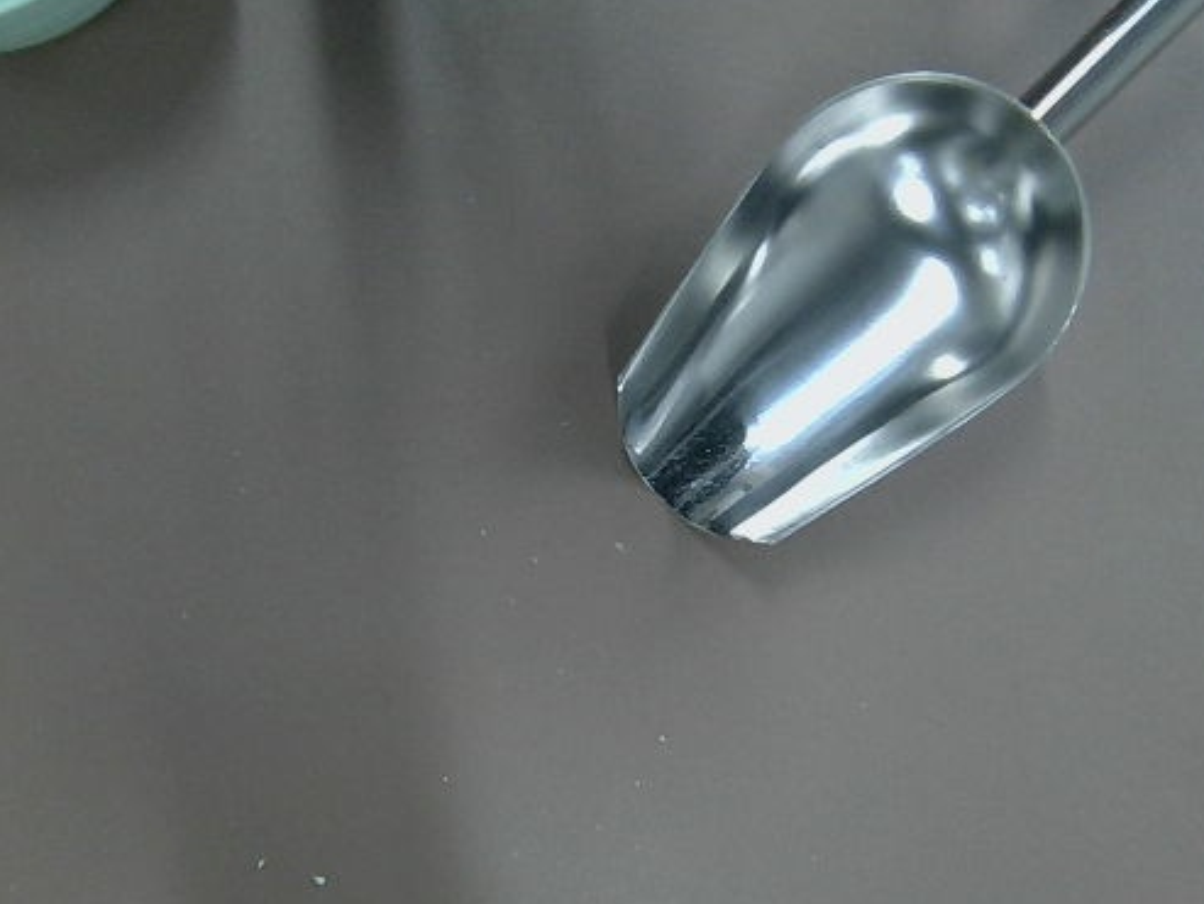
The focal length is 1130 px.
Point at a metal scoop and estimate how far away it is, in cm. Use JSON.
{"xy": [860, 299], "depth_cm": 33.6}
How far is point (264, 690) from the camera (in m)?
0.36
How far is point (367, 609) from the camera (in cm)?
36.1
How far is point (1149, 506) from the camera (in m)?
0.36
